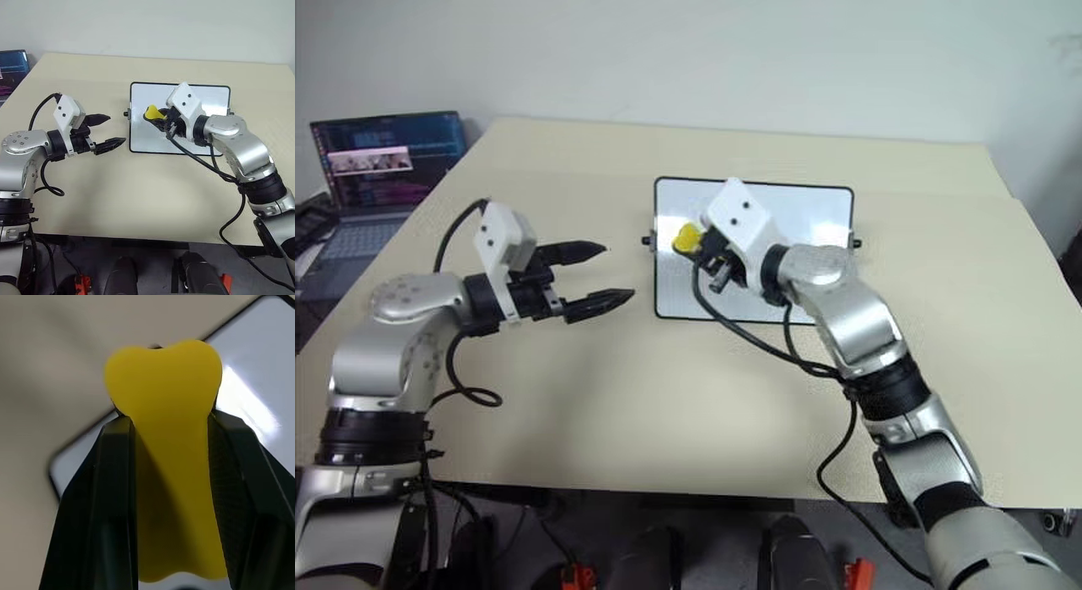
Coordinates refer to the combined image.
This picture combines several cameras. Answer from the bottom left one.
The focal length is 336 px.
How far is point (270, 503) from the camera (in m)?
0.06
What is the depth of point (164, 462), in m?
0.10
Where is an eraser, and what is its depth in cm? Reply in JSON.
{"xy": [164, 395], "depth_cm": 9.7}
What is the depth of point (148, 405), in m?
0.10
